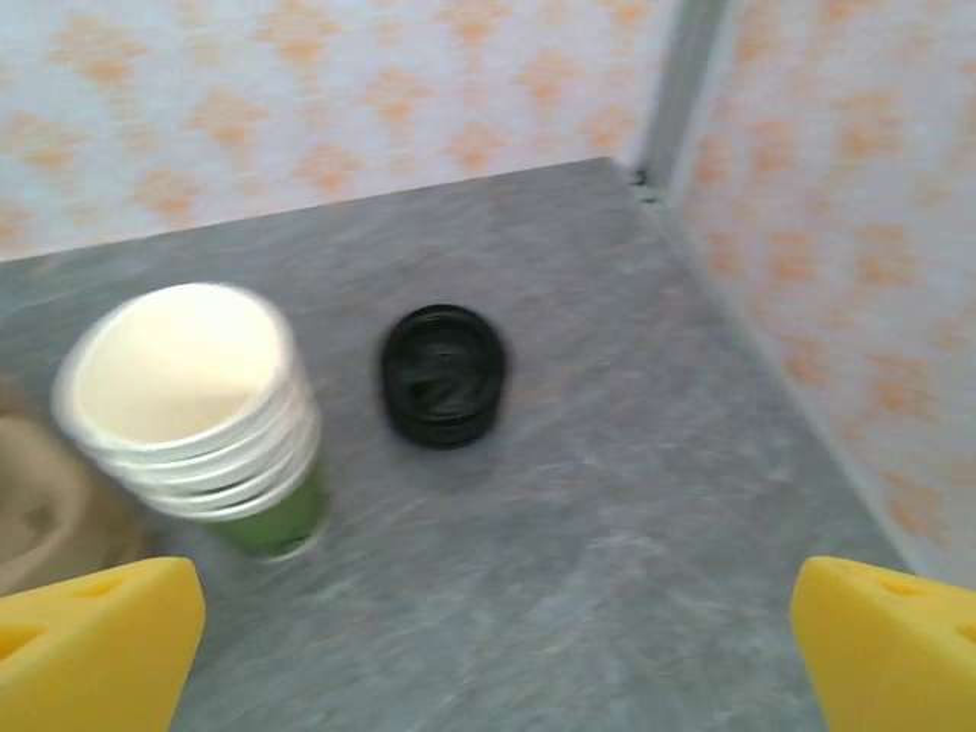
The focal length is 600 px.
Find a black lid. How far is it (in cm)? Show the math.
Position in the image: (441, 374)
Edges: (443, 304), (443, 449)
Span in the image = 449 - 304 = 145 px
Physical span ≈ 9.9 cm
Depth = focal length · physical span / span in the image = 600 · 9.9 / 145 = 41.0 cm
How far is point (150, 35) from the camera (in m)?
0.43
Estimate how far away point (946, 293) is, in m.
0.38
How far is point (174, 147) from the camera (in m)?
0.50
